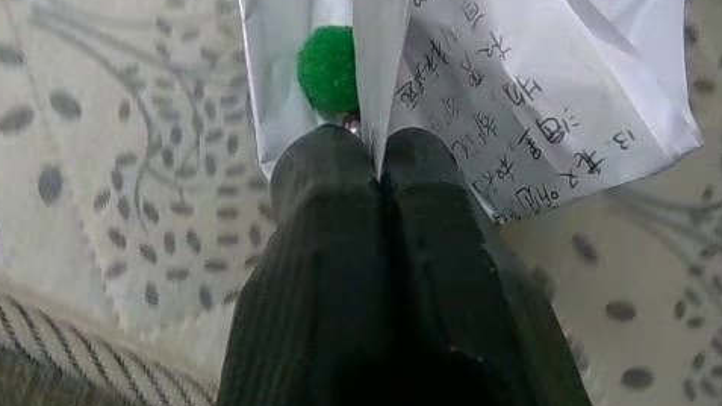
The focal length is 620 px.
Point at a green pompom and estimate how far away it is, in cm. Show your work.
Position in the image: (326, 59)
Edges: (323, 28), (330, 112)
Apparent size = √((330 - 323)² + (112 - 28)²) = 84 px
Real size ≈ 1.7 cm
Distance from the camera = focal length × real size / apparent size = 620 × 1.7 / 84 = 12.5 cm
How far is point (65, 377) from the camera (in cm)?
13.1
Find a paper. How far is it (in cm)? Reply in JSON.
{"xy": [518, 9], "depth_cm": 10.0}
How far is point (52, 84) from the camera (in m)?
0.151
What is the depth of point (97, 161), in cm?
14.6
